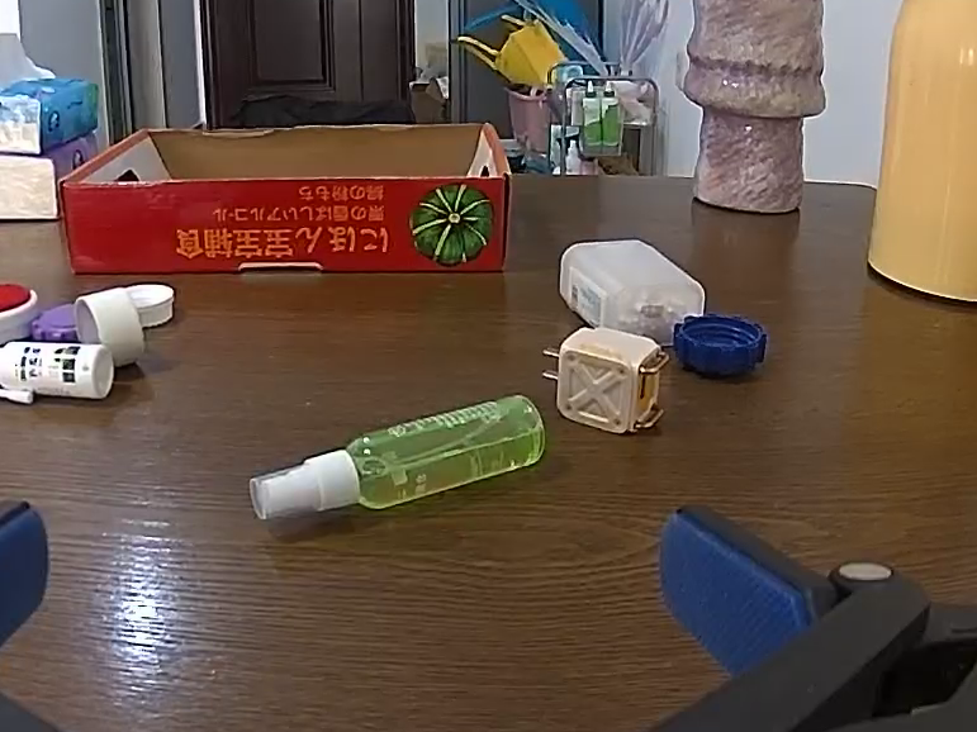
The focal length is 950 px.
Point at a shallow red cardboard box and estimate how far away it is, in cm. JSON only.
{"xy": [287, 229], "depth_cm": 67.3}
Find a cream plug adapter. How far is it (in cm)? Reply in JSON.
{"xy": [607, 379], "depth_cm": 44.1}
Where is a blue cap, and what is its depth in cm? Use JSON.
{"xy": [719, 345], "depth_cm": 50.3}
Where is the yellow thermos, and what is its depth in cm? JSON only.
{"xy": [970, 98], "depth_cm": 55.0}
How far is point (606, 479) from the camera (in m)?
0.406
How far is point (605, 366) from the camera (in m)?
0.440
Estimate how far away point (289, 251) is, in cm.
67.9
